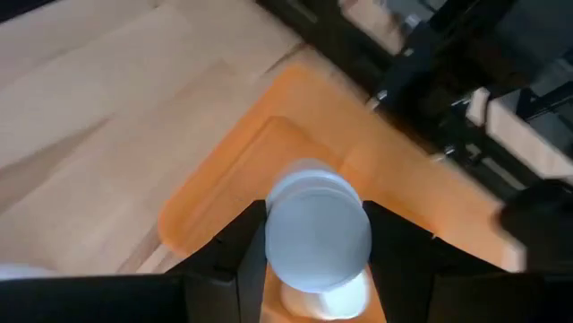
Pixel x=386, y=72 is 0.024 meters above the tabletop.
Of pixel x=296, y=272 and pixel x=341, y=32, pixel x=296, y=272 is higher.
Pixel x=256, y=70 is 0.000 meters above the tabletop.
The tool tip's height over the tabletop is 0.146 meters.
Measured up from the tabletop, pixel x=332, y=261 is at 0.154 meters.
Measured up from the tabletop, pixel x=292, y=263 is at 0.149 meters.
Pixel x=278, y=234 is 0.151 meters above the tabletop.
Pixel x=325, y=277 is 0.151 meters above the tabletop.
